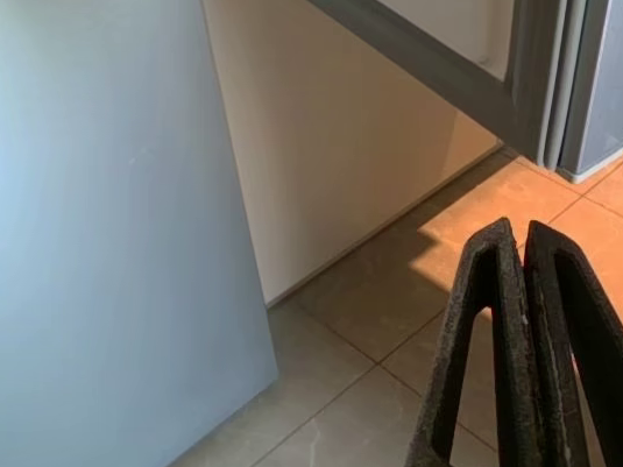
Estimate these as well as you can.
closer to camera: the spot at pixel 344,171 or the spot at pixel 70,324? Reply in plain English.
The nearer one is the spot at pixel 70,324.
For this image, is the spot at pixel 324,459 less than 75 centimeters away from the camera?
No
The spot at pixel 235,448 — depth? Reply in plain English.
Its depth is about 112.7 centimeters.
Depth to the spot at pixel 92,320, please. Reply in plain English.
Close to 88.4 centimeters.
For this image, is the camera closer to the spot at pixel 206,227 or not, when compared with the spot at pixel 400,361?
Yes
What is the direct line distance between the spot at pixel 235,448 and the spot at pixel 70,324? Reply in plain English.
Best guess: 37.2 centimeters.
